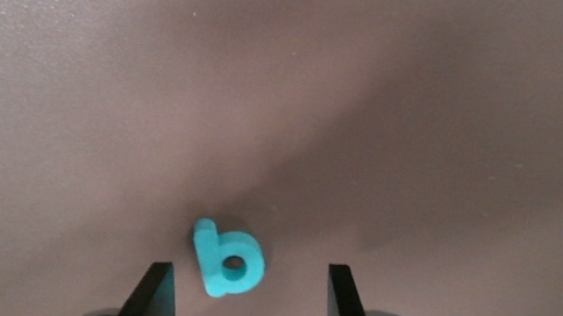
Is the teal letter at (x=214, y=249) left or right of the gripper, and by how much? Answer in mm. 15 mm left
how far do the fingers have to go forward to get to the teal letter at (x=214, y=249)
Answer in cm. 1.1 cm
